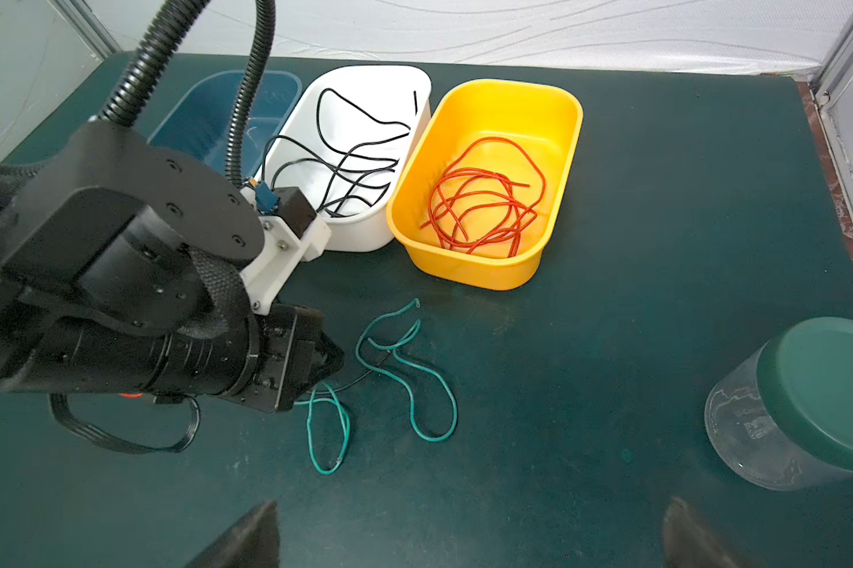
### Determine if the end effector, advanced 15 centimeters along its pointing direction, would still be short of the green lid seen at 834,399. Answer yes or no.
No

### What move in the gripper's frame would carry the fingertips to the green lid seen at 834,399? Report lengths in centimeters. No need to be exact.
Right: 20 centimeters, down: 5 centimeters and forward: 11 centimeters

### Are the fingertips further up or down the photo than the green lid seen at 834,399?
Down

